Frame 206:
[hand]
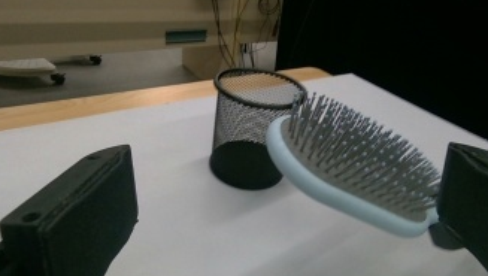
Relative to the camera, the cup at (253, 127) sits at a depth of 29.1 cm.
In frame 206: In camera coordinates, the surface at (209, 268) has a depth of 24.6 cm.
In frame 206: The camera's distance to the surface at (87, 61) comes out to 205.2 cm.
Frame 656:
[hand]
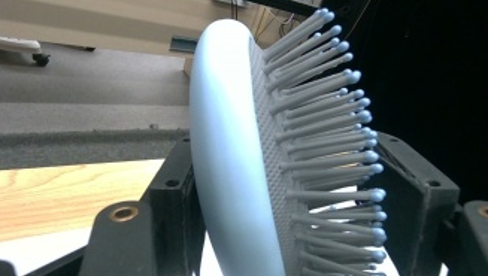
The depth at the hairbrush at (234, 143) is 6.8 cm.
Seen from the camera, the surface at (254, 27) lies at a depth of 143.3 cm.
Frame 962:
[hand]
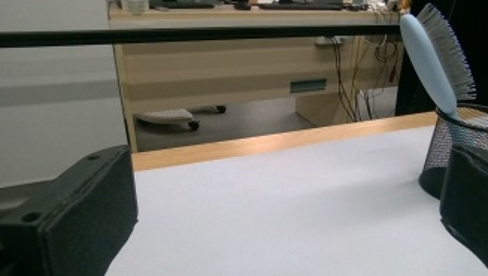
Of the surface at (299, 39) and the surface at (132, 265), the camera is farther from the surface at (299, 39).
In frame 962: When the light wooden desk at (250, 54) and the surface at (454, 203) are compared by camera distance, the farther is the light wooden desk at (250, 54).
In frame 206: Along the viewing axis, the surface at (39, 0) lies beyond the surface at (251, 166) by 86.1 cm.
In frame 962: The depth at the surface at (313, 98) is 209.1 cm.
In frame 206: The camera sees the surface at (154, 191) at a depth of 30.9 cm.
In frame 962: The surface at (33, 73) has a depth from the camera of 122.3 cm.
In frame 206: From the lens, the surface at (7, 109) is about 43.1 cm away.
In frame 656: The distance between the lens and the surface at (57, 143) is 119.9 cm.
